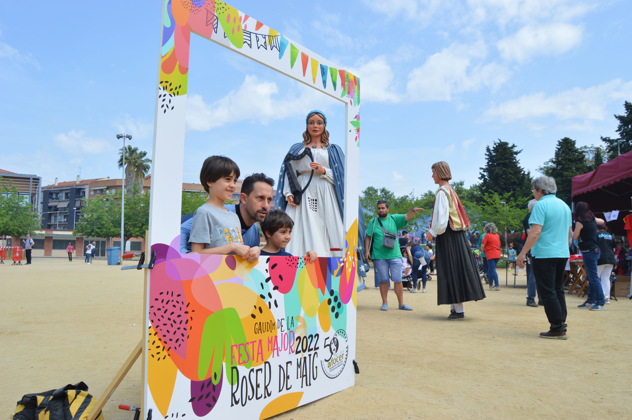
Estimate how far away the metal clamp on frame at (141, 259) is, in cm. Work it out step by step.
Endpoints: (121, 268), (153, 265)
True span ≈ 15.6 cm
Apparent span = √((153 − 121)² + (268 − 265)²) = 32 px
Focal length ≈ 400 px
Distance from the camera = focal length × true span ÷ apparent span = 400 × 15.6 ÷ 32 = 195.0 cm
